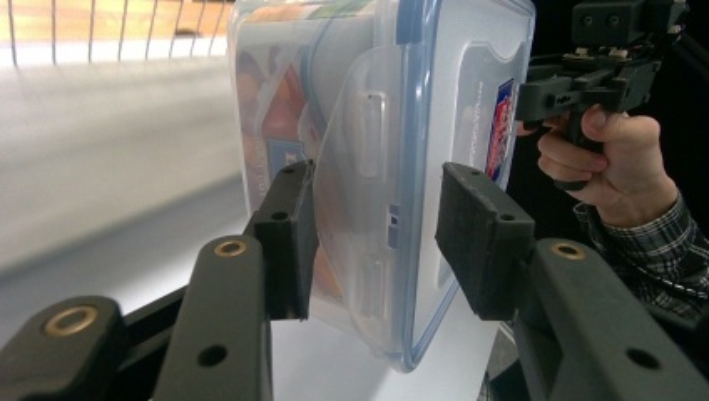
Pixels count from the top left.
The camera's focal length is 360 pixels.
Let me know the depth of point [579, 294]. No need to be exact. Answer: 6 cm
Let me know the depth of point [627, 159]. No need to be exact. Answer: 27 cm
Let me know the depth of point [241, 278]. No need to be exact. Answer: 7 cm
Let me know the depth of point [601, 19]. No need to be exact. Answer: 25 cm
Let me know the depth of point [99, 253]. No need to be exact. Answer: 24 cm
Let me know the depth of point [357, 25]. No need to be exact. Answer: 11 cm
